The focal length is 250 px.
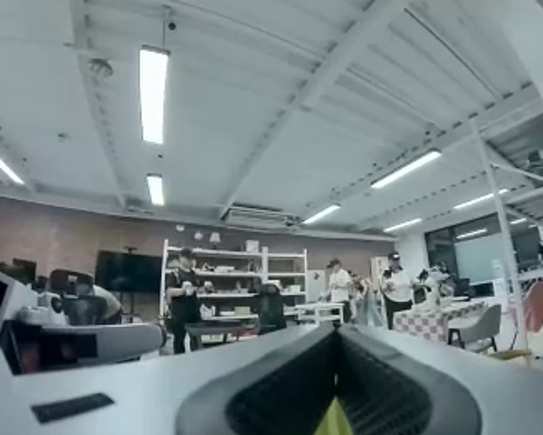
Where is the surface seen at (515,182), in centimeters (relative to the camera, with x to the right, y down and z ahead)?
(457.8, -64.8, 330.1)

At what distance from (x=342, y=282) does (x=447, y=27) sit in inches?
167.15

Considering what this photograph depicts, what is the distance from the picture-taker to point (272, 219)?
18.063 ft

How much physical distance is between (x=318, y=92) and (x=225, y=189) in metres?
2.924

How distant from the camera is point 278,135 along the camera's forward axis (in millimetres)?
2696

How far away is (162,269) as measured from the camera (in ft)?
15.758

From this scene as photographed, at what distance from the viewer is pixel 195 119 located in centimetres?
281.4

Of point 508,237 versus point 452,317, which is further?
point 452,317

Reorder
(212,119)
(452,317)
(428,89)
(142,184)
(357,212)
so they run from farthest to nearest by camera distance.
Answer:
1. (357,212)
2. (142,184)
3. (212,119)
4. (428,89)
5. (452,317)

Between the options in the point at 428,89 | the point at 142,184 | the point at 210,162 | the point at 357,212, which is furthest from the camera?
the point at 357,212

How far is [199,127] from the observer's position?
9.684ft

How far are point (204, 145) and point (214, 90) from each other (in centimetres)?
103.0

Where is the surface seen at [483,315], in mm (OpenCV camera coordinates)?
(1630, 833, 1464)

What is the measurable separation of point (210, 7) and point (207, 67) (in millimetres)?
602

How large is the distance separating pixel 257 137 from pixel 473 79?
2547mm

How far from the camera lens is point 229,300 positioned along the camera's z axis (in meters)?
5.076

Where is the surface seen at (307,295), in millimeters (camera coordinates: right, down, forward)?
(706, 1656, 5164)

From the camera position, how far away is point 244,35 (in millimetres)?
1762

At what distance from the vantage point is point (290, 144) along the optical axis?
10.561 feet

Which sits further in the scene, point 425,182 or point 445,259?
point 445,259

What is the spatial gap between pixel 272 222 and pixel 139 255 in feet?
8.977

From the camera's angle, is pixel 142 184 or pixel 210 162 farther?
pixel 142 184

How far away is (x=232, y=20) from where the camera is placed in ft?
5.284
